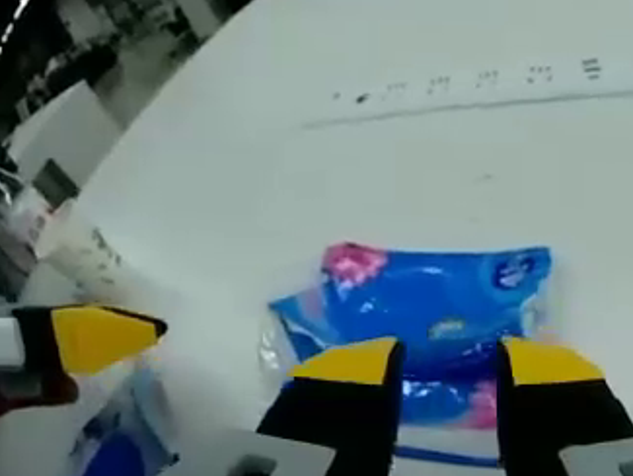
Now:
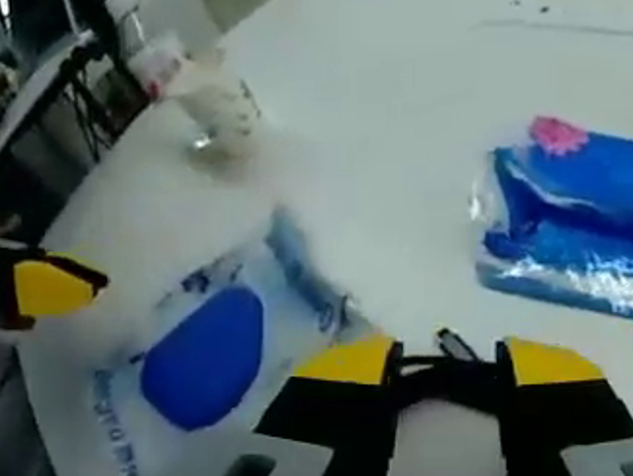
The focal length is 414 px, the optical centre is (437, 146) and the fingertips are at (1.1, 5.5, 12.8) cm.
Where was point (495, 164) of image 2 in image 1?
[279, 318]
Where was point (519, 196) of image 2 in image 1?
[304, 349]
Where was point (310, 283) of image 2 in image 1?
[160, 440]
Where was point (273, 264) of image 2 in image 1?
[137, 418]
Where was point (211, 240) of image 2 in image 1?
[96, 391]
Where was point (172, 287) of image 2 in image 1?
[77, 436]
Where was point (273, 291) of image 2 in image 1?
[142, 440]
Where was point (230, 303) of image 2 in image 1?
[118, 446]
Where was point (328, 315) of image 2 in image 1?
[175, 466]
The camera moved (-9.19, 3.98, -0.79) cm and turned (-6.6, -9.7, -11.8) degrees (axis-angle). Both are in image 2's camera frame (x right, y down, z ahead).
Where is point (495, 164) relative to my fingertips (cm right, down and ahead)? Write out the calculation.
Match in image 1: (279, 318)
Lens distortion: too large to triangulate
Estimated depth ≈ 21.6 cm
Right of the camera = (x - centre x) * depth / focal length = (495 - 437) * 21.6 / 414 = 3.0 cm
Down from the camera = (y - centre y) * depth / focal length = (164 - 146) * 21.6 / 414 = 0.9 cm
From the fingertips = (right, down, depth) - fingertips = (3.0, 0.9, 21.6) - (1.1, 5.5, 12.8) = (1.9, -4.6, 8.8) cm
If I closed now, would that point be between the fingertips? no
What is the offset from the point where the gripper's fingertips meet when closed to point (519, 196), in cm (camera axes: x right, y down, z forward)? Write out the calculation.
Match in image 1: (304, 349)
Lens distortion: too large to triangulate
Estimated depth ≈ 21.0 cm
Right of the camera = (x - centre x) * depth / focal length = (519 - 437) * 21.0 / 414 = 4.2 cm
Down from the camera = (y - centre y) * depth / focal length = (196 - 146) * 21.0 / 414 = 2.5 cm
From the fingertips = (right, down, depth) - fingertips = (4.2, 2.5, 21.0) - (1.1, 5.5, 12.8) = (3.1, -3.0, 8.2) cm
If I closed now, would that point be between the fingertips? no
